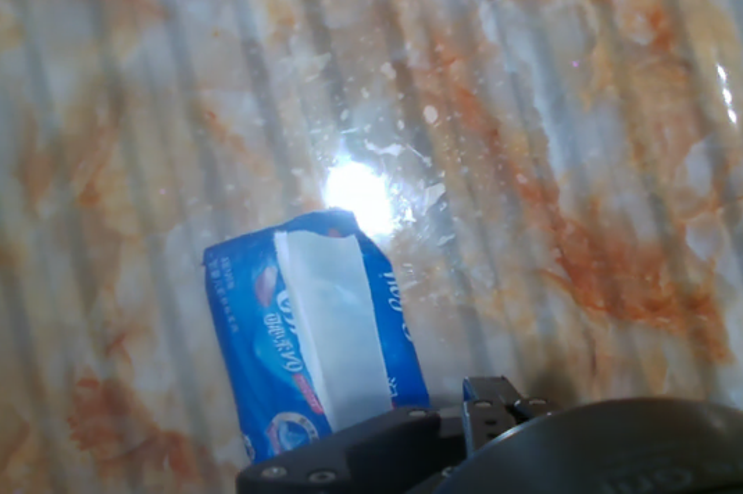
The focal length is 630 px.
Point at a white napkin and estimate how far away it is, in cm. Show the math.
Pixel: (335, 328)
Edges: (299, 333), (374, 315)
Apparent span = sqrt((374 - 299)^2 + (333 - 315)^2) = 77 px
Real span ≈ 4.2 cm
Distance = focal length * real span / apparent span = 630 * 4.2 / 77 = 34.4 cm
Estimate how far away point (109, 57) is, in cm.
40.3
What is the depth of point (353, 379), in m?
0.331
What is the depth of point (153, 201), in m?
0.398
